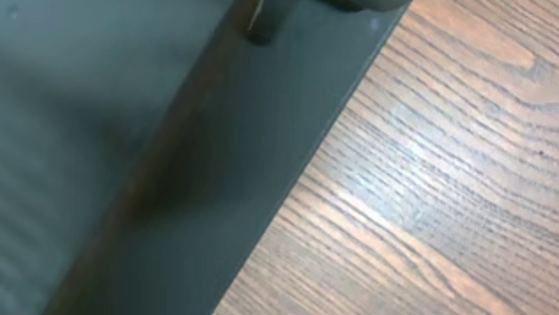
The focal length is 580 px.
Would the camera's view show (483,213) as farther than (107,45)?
Yes

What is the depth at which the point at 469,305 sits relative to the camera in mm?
348

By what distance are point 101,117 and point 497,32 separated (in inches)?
8.95

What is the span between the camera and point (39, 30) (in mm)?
304

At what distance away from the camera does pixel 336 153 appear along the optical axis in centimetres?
33.8

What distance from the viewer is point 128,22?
1.006 feet

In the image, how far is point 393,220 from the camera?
1.124 feet

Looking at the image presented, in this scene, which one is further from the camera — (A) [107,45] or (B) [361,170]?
(B) [361,170]

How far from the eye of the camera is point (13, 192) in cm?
31.5

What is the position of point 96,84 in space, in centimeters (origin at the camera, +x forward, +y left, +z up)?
(31.0, 10.2, 4.1)

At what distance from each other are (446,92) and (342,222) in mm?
94

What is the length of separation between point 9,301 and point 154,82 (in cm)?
15.4

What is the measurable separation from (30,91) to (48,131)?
25mm

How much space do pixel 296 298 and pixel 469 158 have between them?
0.419 ft

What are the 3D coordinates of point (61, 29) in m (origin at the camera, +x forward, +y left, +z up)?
(0.305, 0.121, 0.071)

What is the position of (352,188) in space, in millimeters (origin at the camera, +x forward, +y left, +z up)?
(340, -41, -17)

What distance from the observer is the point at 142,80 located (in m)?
0.311

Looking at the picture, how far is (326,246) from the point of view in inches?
13.52

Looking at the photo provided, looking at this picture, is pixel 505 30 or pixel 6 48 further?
pixel 505 30

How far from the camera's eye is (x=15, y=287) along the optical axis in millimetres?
323

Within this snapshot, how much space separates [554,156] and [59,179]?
279 mm
